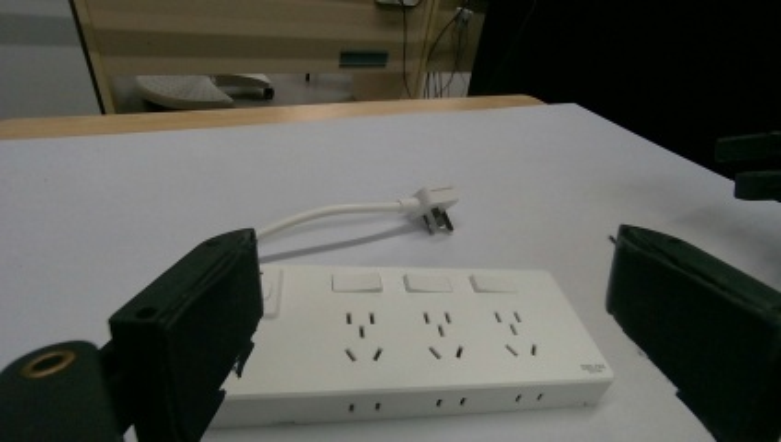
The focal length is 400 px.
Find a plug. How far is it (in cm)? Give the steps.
Position in the image: (437, 197)
Opposite edges: (429, 232), (437, 189)
Apparent size = √((437 − 429)² + (232 − 189)²) = 44 px
Real size ≈ 3.7 cm
Depth = focal length × real size ÷ apparent size = 400 × 3.7 ÷ 44 = 33.6 cm
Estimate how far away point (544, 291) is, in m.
0.261
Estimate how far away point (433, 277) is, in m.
0.254
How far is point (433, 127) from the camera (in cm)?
51.8
